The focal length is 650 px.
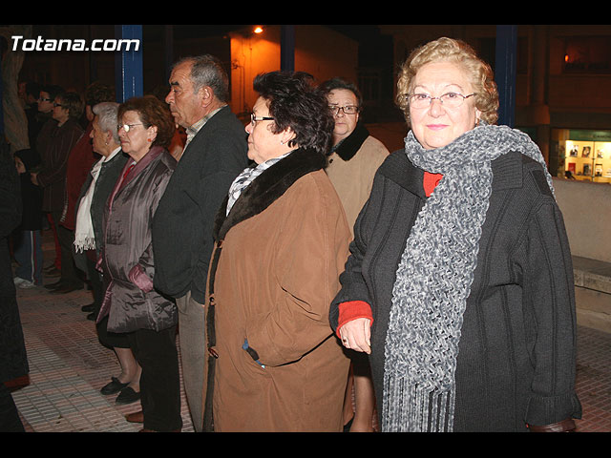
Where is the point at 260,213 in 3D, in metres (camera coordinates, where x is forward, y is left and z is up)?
(2.74, 0.19, 0.07)

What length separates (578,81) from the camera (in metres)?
28.8

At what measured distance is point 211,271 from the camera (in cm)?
295

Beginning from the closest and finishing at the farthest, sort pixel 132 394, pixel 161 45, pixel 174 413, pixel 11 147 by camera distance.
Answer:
pixel 174 413 → pixel 132 394 → pixel 11 147 → pixel 161 45

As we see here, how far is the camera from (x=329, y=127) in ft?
9.61

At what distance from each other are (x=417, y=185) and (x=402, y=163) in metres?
0.14

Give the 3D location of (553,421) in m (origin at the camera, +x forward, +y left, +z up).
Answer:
(2.05, -0.78, -0.60)

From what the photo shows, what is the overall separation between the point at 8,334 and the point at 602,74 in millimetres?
29754

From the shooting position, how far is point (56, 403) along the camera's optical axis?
4836 millimetres

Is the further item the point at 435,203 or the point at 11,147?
the point at 11,147

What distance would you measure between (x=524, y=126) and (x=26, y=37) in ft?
73.3

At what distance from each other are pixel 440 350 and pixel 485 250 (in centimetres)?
36

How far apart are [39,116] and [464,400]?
28.1ft

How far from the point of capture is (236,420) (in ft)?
9.12

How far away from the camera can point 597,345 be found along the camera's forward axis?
5.83 metres

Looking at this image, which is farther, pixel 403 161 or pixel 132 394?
pixel 132 394

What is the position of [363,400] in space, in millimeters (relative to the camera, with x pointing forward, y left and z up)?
(4004, -353, -1048)

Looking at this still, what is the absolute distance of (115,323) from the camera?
4023 mm

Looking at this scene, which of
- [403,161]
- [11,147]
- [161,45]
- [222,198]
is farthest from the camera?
[161,45]

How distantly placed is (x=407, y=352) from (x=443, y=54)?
105cm

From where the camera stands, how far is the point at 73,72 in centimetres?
3209

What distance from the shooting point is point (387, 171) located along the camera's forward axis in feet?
8.18

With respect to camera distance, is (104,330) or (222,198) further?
(104,330)
